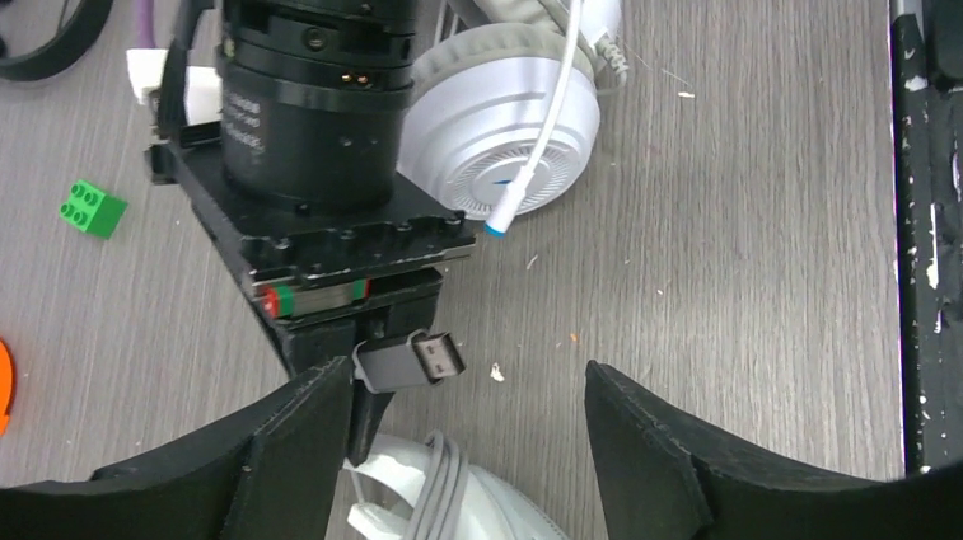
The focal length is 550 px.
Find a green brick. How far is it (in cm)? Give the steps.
Location: (92, 210)
Edges: (81, 231), (101, 191)
Span in the image = sqrt((101 - 81)**2 + (231 - 191)**2) = 45 px
Real span ~ 3.2 cm
Distance = focal length * real span / span in the image = 550 * 3.2 / 45 = 39.1 cm
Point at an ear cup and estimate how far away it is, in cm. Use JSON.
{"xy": [485, 75], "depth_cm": 22.7}
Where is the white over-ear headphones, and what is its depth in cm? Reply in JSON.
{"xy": [504, 113], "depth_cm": 23.0}
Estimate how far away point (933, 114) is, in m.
0.265
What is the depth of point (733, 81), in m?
0.297
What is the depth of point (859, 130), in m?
0.274
